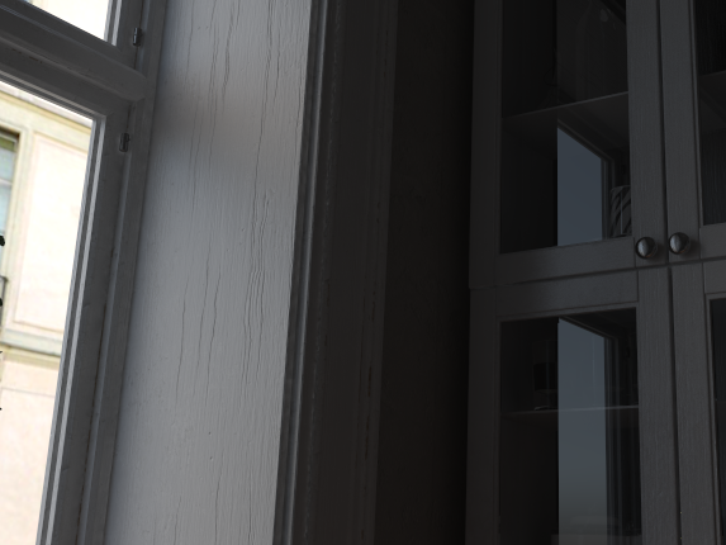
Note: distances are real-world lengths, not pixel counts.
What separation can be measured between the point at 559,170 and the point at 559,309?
27cm

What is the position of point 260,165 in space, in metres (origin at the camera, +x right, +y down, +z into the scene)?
(-0.17, -0.18, 1.91)

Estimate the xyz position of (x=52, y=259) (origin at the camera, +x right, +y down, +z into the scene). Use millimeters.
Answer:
(-1721, -79, 6376)

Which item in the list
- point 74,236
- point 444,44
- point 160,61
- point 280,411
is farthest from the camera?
point 74,236

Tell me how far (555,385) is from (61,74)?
1.03 metres

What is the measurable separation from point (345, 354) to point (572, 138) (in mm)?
612

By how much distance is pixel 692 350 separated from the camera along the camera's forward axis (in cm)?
183

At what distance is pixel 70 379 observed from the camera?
6.39 feet

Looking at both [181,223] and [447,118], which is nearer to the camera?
[181,223]

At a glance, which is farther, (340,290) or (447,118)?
(447,118)

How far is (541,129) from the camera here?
2123mm

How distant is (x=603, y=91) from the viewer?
2060 millimetres

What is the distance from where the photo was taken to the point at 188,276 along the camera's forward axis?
1.95m

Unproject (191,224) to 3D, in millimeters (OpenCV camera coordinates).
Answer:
(-297, -84, 1975)

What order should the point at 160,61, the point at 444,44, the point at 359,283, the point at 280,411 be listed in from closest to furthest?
the point at 280,411 → the point at 359,283 → the point at 160,61 → the point at 444,44

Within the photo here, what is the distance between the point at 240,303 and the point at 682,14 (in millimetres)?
943

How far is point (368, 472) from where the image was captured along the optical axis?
186cm

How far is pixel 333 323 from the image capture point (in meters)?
1.84

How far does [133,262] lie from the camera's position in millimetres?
2036

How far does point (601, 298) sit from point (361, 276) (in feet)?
1.39

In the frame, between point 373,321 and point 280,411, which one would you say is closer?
point 280,411

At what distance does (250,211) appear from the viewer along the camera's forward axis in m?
1.90

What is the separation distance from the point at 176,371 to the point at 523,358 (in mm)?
614
